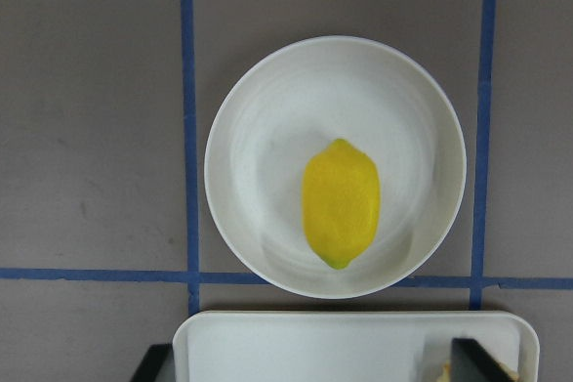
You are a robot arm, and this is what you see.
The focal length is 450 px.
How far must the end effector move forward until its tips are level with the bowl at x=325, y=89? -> ~0.215 m.
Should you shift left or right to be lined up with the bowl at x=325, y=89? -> Right.
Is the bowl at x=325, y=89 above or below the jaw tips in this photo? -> Above.
